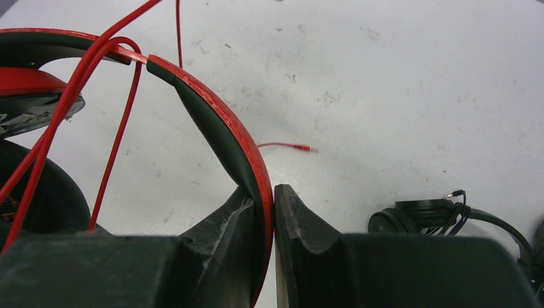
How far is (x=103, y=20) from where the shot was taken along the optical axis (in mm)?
495

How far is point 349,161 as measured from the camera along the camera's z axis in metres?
0.418

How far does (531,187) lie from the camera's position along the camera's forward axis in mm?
399

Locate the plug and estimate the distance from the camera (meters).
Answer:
[309,148], 0.425 meters

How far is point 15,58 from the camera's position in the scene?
132 millimetres

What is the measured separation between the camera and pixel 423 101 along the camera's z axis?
438mm

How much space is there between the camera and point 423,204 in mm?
339

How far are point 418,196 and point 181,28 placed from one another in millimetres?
474

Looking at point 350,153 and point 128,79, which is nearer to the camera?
point 350,153

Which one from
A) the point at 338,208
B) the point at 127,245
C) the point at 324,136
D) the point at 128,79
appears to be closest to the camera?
the point at 127,245

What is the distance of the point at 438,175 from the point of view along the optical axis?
1.338 feet

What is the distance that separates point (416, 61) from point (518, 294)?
50.5 centimetres

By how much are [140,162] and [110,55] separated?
33.2 cm

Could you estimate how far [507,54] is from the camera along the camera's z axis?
452 millimetres

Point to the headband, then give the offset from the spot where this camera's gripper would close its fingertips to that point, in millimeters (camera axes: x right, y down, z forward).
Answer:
[215,125], offset (-20, -30, -32)

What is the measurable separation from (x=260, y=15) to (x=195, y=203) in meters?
0.339

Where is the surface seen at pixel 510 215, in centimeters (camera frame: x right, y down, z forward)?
(34.1, 8.8, 39.0)

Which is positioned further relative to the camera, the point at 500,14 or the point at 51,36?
the point at 500,14

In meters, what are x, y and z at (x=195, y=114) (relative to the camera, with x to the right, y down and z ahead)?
(-0.032, -0.017, 0.120)
